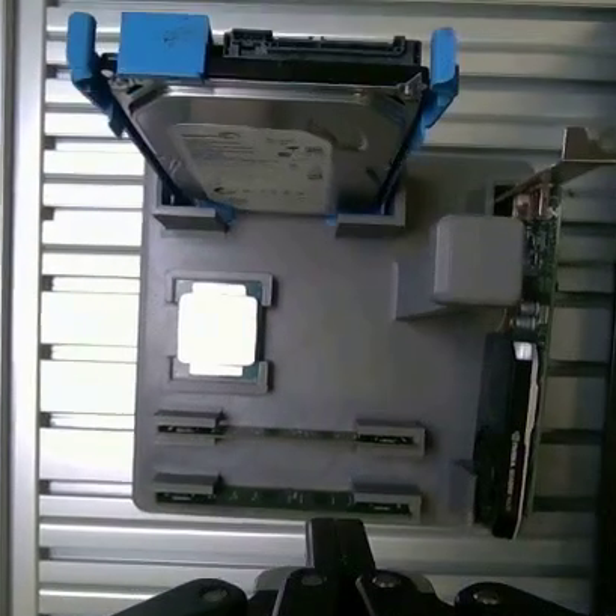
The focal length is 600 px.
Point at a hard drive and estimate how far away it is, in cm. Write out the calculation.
Location: (268, 143)
Edge pixels: (97, 106), (430, 125)
Size in pixels = sqrt((430 - 97)^2 + (125 - 106)^2) = 334 px
Actual size ≈ 11.2 cm
Distance = focal length * actual size / size in pixels = 600 * 11.2 / 334 = 20.1 cm
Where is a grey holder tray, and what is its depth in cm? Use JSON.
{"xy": [321, 378], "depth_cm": 33.1}
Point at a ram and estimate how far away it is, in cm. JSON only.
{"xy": [288, 494], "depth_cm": 33.3}
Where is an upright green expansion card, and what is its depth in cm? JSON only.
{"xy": [517, 408], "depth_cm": 25.8}
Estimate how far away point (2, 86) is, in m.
0.336
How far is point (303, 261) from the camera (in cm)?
32.9
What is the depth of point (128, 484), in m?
0.347
